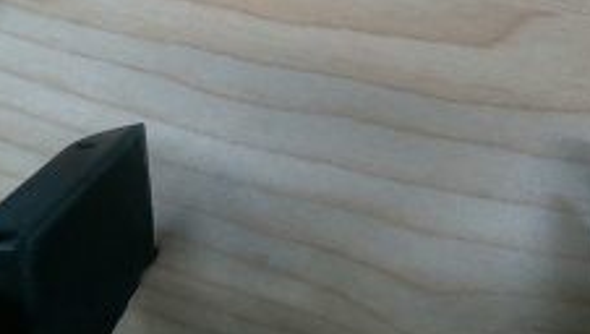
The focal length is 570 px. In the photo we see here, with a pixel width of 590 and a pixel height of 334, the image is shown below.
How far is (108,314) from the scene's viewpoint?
78 millimetres

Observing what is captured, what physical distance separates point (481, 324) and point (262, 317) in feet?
0.12

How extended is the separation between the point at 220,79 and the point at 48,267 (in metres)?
0.06

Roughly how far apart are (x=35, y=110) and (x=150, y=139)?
0.03m

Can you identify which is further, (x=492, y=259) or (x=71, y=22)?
(x=71, y=22)

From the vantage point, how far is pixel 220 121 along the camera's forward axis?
115mm

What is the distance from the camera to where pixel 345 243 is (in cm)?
10.4

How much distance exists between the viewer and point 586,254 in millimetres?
101

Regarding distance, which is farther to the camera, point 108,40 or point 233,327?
point 108,40

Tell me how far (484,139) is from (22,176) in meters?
0.09

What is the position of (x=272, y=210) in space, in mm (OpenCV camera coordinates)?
(-4, 8, 107)

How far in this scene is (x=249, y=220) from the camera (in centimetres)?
10.6

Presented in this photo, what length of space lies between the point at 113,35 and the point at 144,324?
0.06 meters

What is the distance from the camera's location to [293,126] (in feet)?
0.37

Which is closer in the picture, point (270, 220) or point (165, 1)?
point (270, 220)

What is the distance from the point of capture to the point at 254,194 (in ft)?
0.36

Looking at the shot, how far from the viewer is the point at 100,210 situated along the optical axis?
7.5cm

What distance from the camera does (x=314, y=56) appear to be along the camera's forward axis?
0.395 feet

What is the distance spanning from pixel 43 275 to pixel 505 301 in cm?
7.4

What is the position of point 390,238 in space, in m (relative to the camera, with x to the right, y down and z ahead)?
(0.017, 0.013, 0.104)

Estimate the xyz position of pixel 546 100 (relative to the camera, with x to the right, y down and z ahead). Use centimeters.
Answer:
(5.2, -1.4, 11.4)
